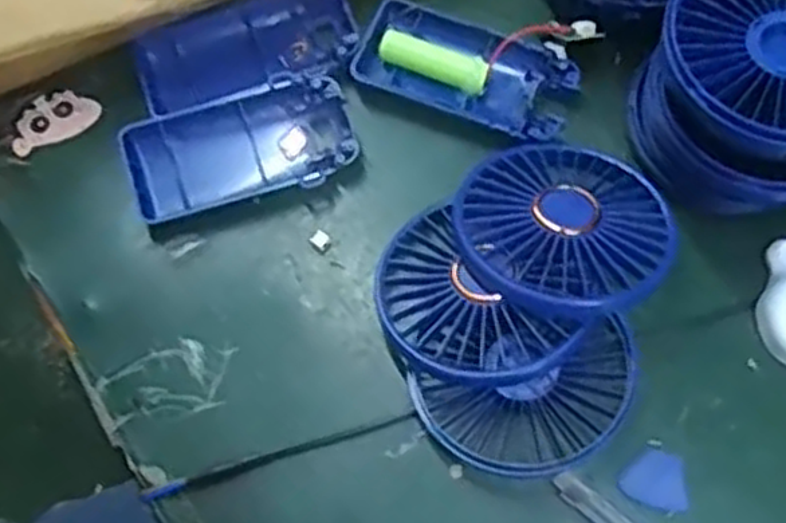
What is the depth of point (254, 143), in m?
0.373
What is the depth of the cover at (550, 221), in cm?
35.6
